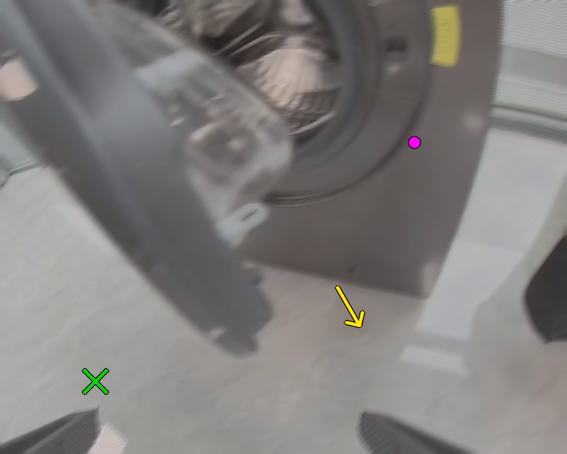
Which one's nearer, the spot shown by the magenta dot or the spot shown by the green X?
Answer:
The spot shown by the magenta dot
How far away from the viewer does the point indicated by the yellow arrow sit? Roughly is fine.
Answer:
~55 centimeters
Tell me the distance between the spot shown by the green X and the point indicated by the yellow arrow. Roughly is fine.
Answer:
~68 centimeters
